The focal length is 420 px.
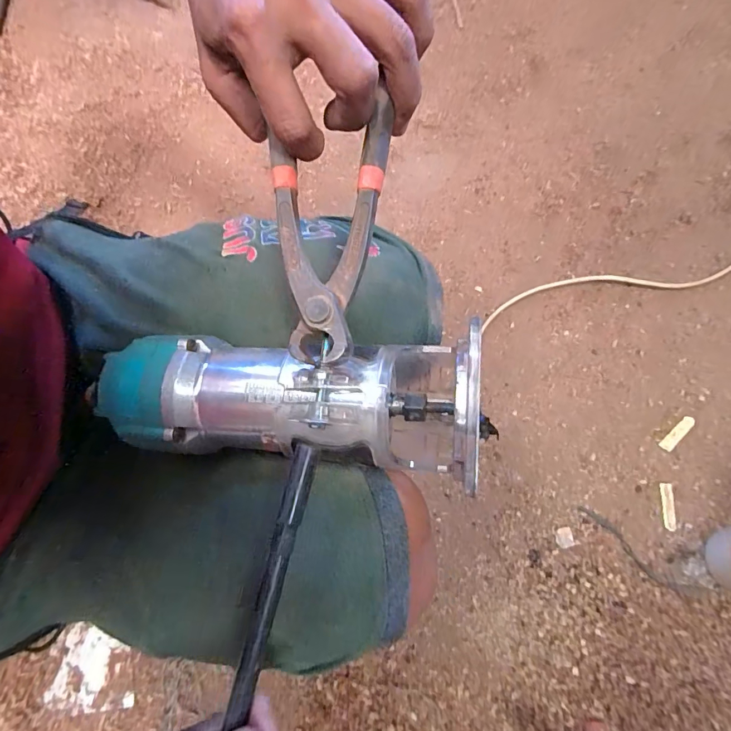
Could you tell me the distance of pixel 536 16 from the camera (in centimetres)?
75.4

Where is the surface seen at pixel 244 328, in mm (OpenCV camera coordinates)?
(-79, -24, 277)

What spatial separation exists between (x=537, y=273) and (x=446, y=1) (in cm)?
54.3

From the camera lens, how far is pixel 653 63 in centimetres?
73.1

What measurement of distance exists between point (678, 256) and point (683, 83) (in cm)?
32.0

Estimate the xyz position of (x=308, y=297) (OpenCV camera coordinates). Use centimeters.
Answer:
(-2.8, -3.4, 20.9)

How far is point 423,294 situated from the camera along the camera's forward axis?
11.17 inches

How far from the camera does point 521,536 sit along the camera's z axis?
58.5 cm

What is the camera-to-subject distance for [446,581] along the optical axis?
58.4 cm

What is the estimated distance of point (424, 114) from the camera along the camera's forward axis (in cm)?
70.6

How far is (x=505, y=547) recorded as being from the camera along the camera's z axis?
0.58m

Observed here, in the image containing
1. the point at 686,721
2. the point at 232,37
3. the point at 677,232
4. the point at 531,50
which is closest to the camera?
the point at 232,37

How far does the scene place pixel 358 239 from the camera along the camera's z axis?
217 mm

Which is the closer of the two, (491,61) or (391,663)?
(391,663)

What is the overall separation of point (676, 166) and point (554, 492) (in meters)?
0.56

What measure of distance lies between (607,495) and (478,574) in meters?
0.21

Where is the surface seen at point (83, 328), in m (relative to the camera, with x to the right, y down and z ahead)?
(-0.214, -0.028, 0.321)

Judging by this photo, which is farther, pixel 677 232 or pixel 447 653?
pixel 677 232

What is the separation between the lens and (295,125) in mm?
196

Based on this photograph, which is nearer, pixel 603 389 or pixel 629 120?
pixel 603 389

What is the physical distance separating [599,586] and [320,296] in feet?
1.96

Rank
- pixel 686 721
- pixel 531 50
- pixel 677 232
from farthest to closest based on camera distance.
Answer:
pixel 531 50, pixel 677 232, pixel 686 721

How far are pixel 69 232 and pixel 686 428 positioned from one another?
2.544 feet
